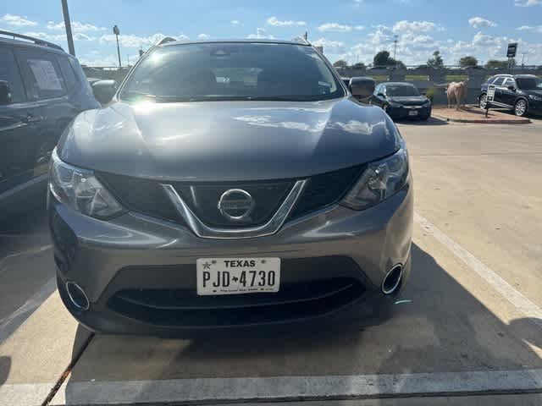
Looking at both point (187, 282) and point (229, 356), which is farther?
point (229, 356)

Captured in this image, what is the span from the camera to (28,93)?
165 inches

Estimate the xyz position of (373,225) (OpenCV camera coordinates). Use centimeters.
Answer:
(42, 9, 181)

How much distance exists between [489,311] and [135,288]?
197 centimetres

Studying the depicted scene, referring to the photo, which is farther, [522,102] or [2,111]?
[522,102]

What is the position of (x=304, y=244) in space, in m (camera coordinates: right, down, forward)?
(0.13, 0.16, 1.72)

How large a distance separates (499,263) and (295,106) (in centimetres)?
194

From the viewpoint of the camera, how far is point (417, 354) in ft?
6.98

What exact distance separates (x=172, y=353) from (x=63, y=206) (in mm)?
867

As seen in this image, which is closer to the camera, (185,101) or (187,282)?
(187,282)

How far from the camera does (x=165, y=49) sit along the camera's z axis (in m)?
3.35

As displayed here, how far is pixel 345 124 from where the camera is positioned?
6.99 feet

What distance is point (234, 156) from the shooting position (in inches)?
70.2

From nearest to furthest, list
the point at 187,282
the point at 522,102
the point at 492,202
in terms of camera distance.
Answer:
the point at 187,282 → the point at 492,202 → the point at 522,102

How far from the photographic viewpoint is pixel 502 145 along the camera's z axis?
30.3 ft

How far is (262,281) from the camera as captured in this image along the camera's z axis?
5.80ft

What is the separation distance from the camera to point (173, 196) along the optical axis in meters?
1.72

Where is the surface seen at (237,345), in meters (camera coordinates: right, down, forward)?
(-0.17, 0.71, 2.18)

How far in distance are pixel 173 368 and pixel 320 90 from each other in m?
1.89

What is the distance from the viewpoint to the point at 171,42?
355 cm

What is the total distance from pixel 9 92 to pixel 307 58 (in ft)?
8.54

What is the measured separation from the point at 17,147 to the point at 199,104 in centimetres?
232

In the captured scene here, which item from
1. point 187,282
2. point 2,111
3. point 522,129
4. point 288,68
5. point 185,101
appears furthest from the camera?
point 522,129
